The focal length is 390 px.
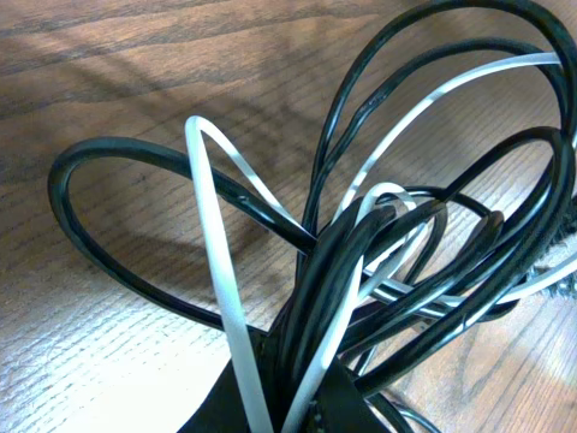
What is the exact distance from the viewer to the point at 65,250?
0.14m

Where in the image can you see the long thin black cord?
(59, 191)

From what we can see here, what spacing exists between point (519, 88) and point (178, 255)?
295mm

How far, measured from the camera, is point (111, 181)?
0.478ft

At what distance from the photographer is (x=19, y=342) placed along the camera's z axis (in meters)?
0.13

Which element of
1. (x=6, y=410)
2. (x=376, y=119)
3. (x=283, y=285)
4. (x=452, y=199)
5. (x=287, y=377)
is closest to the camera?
(x=287, y=377)

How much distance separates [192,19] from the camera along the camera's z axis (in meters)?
0.17

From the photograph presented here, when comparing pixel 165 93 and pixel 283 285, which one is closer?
pixel 165 93

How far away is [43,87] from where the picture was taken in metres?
0.14

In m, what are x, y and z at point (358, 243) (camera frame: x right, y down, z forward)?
(0.016, 0.006, 0.088)

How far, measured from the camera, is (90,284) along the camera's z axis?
14.0 cm

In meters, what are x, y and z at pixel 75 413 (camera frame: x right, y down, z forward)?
(-0.075, 0.069, 0.135)

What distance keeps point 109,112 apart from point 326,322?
0.384 feet

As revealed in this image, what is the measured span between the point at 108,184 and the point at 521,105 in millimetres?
307

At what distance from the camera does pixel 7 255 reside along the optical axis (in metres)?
0.13

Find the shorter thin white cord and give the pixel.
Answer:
(215, 241)

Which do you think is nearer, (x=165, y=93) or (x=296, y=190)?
(x=165, y=93)

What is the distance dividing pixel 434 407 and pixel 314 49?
0.22 meters

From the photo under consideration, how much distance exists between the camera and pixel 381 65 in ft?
0.74
